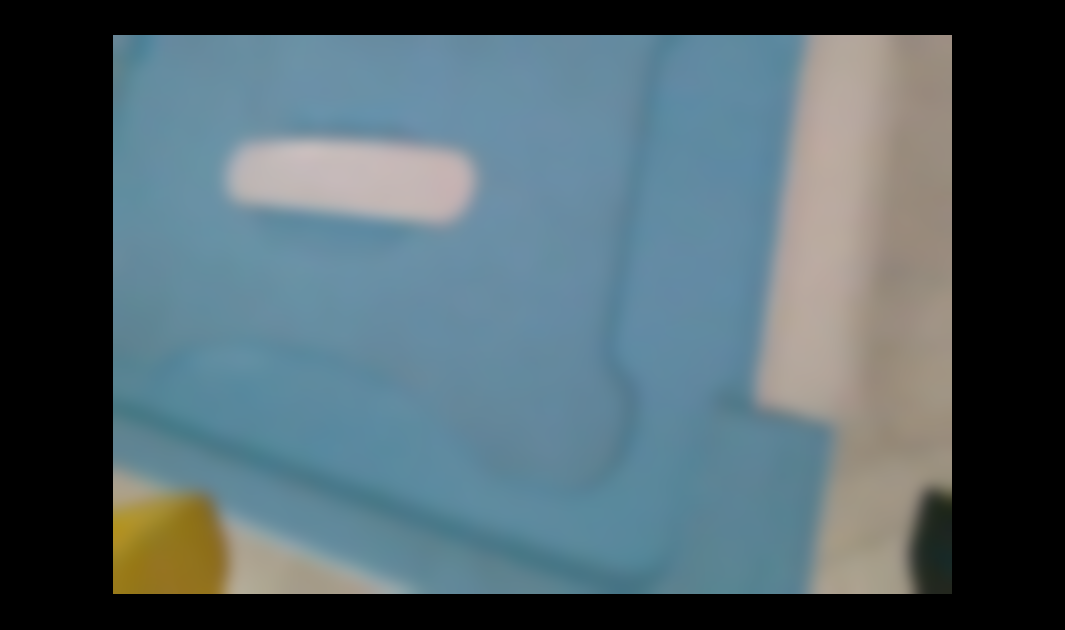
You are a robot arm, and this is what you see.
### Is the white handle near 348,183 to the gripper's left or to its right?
left

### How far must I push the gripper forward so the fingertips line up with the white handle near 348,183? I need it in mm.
160 mm

